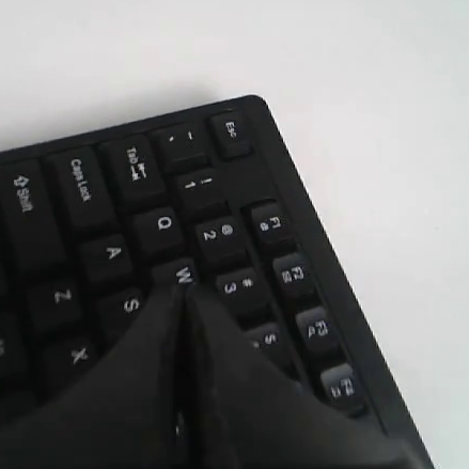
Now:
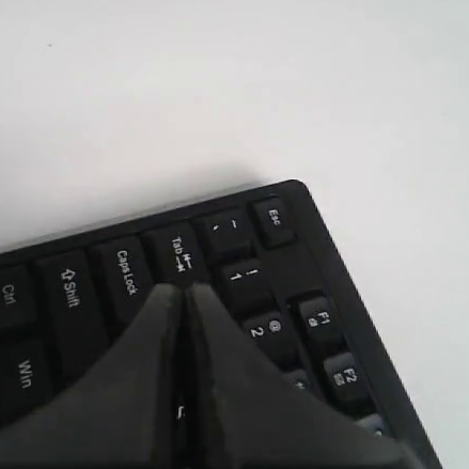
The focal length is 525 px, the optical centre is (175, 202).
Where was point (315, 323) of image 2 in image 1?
[267, 227]
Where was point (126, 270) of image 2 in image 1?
[80, 178]
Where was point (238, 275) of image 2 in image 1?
[193, 183]
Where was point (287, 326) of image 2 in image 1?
[239, 229]
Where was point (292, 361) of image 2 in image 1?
[242, 260]
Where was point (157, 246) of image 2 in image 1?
[112, 156]
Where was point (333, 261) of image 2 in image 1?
[288, 171]
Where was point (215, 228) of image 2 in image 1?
[170, 139]
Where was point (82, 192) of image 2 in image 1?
[41, 111]
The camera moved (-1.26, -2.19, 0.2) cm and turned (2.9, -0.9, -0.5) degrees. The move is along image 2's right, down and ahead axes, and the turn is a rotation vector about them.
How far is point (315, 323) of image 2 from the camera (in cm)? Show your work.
Same point in image 1: (267, 227)
Lens distortion: small
Corrected for the turn = (267, 227) rotated by (-2.9, 0.9, 0.5) degrees = (276, 255)
Shift in y = 255 - 323 = -68 px
Pixels from centre = 255 - 202 = 53 px
Depth = (focal length × move down - pixels from centre × move ahead) / shift = (525 × (-2.19) - 53 × 0.2) / (-68) = (-1149.75 - 10.6) / (-68) = -1160.35 / (-68) = 17.1 cm
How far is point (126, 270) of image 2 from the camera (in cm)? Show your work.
Same point in image 1: (80, 178)
Lens distortion: small
Corrected for the turn = (80, 178) rotated by (-2.9, 0.9, 0.5) degrees = (89, 204)
Shift in y = 204 - 270 = -66 px
Pixels from centre = 204 - 202 = 2 px
Depth = (focal length × move down - pixels from centre × move ahead) / shift = (525 × (-2.19) - 2 × 0.2) / (-66) = (-1149.75 - 0.4) / (-66) = -1150.15 / (-66) = 17.4 cm
